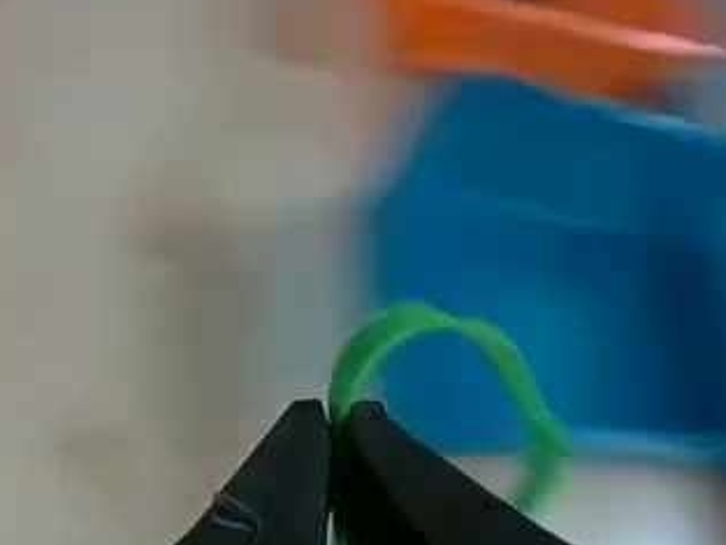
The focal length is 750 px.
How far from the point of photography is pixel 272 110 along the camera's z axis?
0.300 m

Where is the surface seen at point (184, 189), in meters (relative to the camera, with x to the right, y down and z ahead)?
(-0.065, -0.030, 0.267)

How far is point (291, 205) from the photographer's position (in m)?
0.287

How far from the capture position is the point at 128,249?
24.8 cm

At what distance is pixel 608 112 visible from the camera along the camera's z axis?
293 mm

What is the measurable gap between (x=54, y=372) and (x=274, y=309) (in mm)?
79

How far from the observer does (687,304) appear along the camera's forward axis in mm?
365

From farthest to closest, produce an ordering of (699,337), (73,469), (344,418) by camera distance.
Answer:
1. (699,337)
2. (73,469)
3. (344,418)

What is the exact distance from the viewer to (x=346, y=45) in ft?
1.095

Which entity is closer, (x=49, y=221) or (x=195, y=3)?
(x=49, y=221)

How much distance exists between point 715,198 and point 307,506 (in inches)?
12.88

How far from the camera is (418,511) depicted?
0.072 meters

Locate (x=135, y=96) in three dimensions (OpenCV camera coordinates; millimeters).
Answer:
(-84, -65, 273)

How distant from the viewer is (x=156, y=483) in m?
0.222

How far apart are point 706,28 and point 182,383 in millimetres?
284

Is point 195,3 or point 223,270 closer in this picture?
point 223,270

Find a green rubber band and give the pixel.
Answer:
(453,376)

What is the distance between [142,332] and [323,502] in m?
0.178
